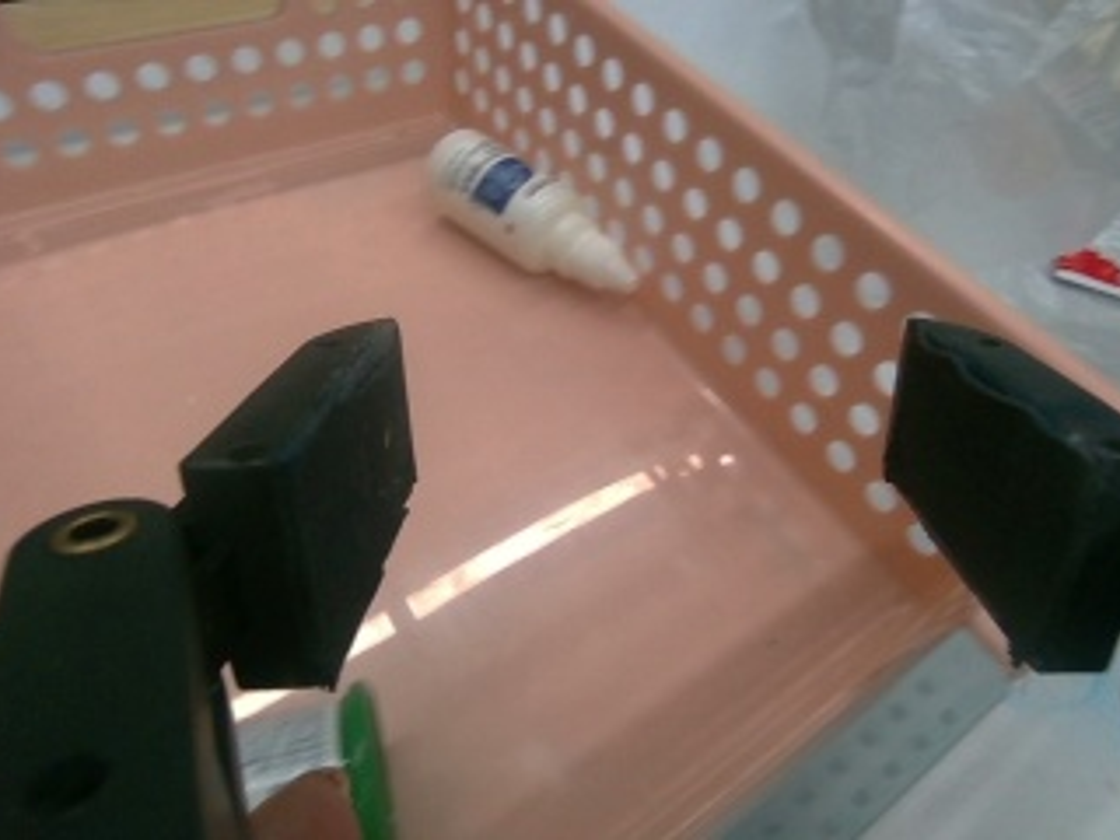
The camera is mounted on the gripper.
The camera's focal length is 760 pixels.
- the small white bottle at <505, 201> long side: 8.2 cm
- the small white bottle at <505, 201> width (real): 3.0 cm
